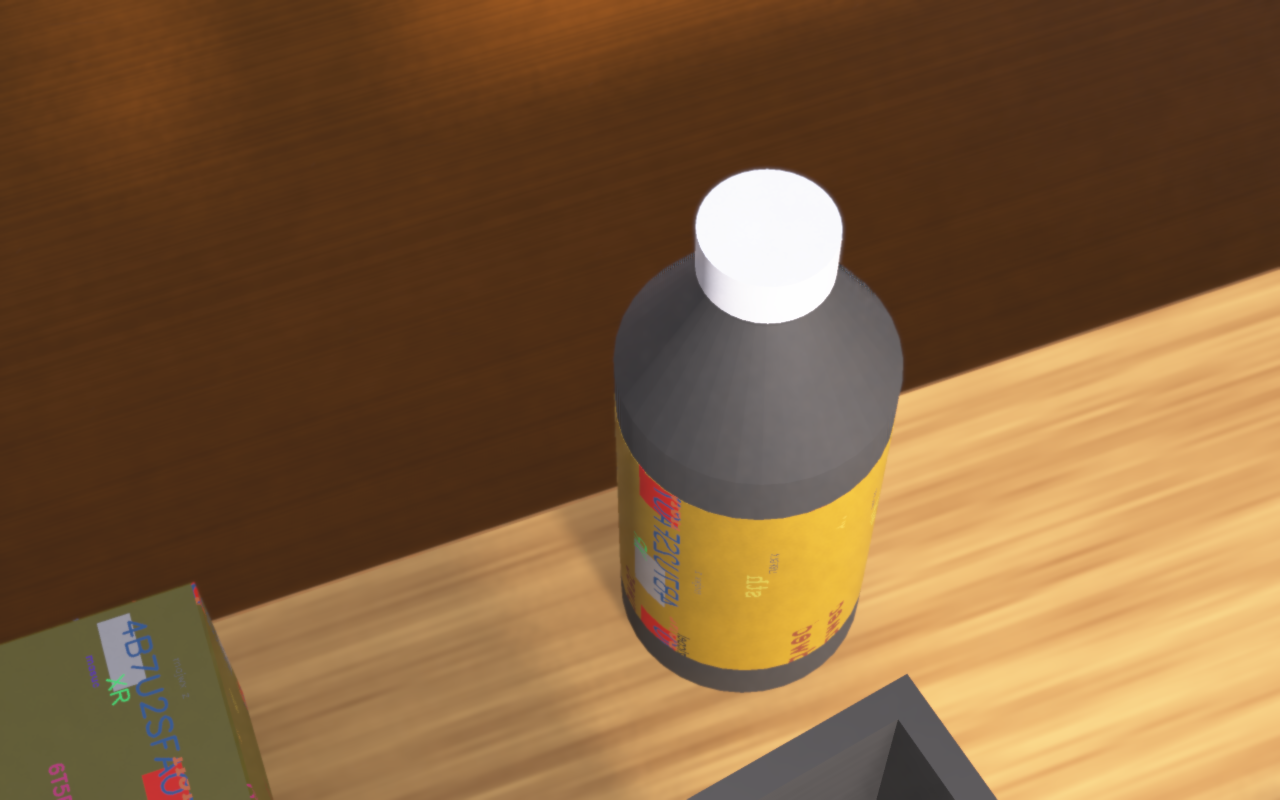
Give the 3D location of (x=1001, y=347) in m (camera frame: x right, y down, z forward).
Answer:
(0.229, -0.033, 1.255)

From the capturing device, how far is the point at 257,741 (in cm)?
52.3

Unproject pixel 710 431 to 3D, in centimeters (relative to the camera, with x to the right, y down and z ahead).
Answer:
(1.5, 0.7, 42.9)

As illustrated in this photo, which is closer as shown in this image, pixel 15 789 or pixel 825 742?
pixel 825 742

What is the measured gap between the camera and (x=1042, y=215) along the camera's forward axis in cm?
113.9

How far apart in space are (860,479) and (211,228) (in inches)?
19.93

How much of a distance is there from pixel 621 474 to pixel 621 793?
9.2cm

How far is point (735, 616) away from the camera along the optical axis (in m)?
0.489

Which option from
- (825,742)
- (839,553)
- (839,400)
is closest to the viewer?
(825,742)

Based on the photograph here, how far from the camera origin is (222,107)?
2.706ft

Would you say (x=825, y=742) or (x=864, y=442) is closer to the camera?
(x=825, y=742)

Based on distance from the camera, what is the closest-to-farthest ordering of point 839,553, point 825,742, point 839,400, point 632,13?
1. point 825,742
2. point 839,400
3. point 839,553
4. point 632,13

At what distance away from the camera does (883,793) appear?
313mm

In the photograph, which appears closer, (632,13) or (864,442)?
(864,442)

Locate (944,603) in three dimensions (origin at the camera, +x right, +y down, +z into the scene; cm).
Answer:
(8.3, 5.6, 54.2)

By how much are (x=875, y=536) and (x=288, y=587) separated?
2.242 ft

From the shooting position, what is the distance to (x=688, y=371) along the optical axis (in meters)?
0.427

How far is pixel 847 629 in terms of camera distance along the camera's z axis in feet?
1.749

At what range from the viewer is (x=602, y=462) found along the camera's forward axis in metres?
1.189

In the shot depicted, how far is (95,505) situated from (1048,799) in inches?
25.58

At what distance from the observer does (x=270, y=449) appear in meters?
1.047

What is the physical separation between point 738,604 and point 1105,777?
11.3 cm
